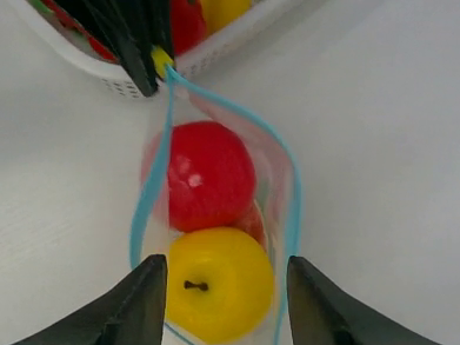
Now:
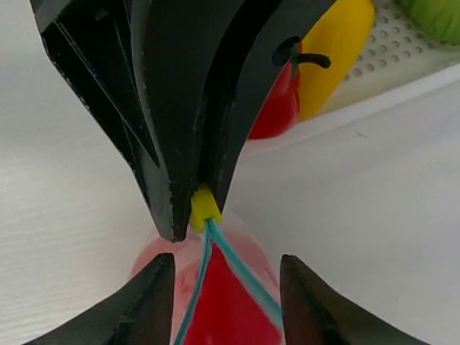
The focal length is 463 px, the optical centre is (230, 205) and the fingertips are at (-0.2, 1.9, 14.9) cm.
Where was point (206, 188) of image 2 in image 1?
[158, 47]
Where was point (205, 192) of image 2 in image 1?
[158, 49]
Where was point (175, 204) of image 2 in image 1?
[143, 59]
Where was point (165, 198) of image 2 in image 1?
[136, 58]
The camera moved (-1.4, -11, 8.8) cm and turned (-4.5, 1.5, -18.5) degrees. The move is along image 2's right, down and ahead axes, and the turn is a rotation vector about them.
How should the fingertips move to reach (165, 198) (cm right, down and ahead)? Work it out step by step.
Same point in image 1: (136, 58)
Lens distortion: small
Without the rotation = (136, 58) rotated by (4.5, -1.5, 18.5) degrees = (180, -9)
Parallax in y = -9 − 198 = -207 px
Pixels from centre = -9 − 205 = -214 px
Depth = (focal length × move down − pixels from centre × move ahead) / parallax = (463 × (-11) − (-214) × 8.8) / (-207) = (-5093 − (-1883.2)) / (-207) = -3209.8 / (-207) = 15.5 cm
Right of the camera = (x − centre x) × depth / focal length = (165 − 230) × 15.5 / 463 = -2.2 cm
Down from the camera = (y − centre y) × depth / focal length = (198 − 205) × 15.5 / 463 = -0.2 cm
Offset = (right, down, depth) − fingertips = (-2.2, -0.2, 15.5) − (-0.2, 1.9, 14.9) = (-2.0, -2.1, 0.6) cm
Is that point where the fingertips would close? no
